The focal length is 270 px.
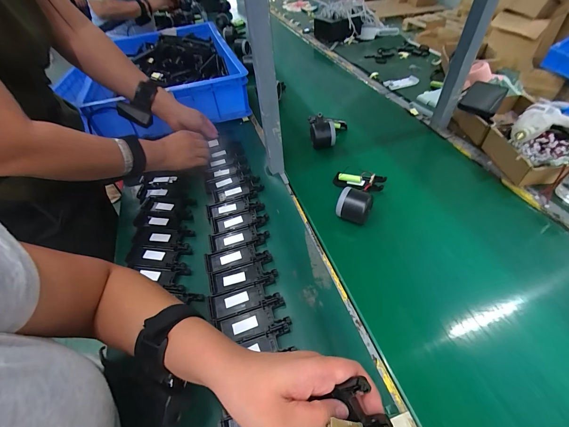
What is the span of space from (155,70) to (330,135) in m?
0.77

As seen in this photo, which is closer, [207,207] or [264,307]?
[264,307]

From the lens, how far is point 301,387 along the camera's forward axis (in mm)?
205

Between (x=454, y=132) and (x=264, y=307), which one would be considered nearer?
(x=264, y=307)

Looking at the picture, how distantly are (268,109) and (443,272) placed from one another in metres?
0.61

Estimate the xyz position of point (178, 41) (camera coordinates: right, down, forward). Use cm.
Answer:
(-40.7, -66.2, 105.6)

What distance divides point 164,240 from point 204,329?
0.29 m

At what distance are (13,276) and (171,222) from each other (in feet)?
1.11

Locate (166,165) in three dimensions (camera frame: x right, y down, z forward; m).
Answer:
(-0.231, -0.094, 0.535)

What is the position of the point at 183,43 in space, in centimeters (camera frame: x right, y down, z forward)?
(-38.4, -64.5, 104.4)

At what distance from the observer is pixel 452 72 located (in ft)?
1.96

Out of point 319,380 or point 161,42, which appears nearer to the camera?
point 319,380

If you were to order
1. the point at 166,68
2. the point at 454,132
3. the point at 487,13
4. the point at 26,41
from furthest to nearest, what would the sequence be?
the point at 166,68 > the point at 454,132 > the point at 487,13 > the point at 26,41

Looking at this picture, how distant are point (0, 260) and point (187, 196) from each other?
38.4 centimetres

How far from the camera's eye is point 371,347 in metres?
0.37

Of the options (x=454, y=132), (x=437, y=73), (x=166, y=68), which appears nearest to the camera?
(x=454, y=132)

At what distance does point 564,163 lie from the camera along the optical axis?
50.3 cm

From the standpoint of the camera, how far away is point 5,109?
1.014ft

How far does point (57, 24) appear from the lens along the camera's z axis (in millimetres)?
481

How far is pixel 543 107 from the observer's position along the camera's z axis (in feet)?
1.92

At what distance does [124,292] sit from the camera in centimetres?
29.7

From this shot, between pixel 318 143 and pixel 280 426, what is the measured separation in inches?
23.77

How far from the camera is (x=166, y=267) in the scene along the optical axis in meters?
0.46
